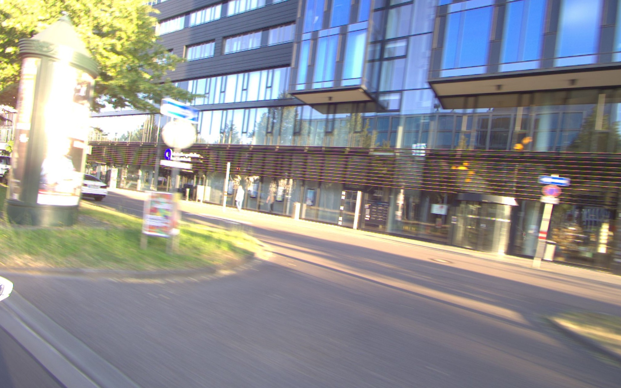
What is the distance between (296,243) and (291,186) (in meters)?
12.3

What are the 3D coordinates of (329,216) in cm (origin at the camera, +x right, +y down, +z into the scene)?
(119, 91, 2189)

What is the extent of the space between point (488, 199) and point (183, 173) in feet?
82.2

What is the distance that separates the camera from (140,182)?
3376 cm

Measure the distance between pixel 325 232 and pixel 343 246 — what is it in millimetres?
4367

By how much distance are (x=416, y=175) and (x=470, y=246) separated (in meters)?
4.58

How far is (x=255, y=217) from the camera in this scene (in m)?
20.3

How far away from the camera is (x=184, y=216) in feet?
53.3

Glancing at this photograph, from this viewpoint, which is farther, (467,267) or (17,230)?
(467,267)

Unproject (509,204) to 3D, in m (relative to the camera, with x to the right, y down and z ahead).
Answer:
(9.66, 0.09, 15.63)

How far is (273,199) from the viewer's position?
26395mm

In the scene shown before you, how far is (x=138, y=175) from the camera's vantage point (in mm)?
33682

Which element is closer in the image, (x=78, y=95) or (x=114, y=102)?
(x=78, y=95)

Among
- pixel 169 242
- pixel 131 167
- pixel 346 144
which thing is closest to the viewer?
pixel 169 242

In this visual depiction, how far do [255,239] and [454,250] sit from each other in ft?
33.2

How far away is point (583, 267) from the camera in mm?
14399

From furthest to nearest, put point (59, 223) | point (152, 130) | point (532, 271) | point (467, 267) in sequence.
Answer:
point (152, 130), point (532, 271), point (467, 267), point (59, 223)

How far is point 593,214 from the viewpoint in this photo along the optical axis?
17037mm

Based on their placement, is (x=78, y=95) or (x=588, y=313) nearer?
(x=588, y=313)

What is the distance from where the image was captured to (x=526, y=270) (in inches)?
457

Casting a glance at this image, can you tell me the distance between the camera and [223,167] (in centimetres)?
2659

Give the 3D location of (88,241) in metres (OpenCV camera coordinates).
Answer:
(-4.64, 0.78, 6.63)

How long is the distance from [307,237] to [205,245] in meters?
6.69
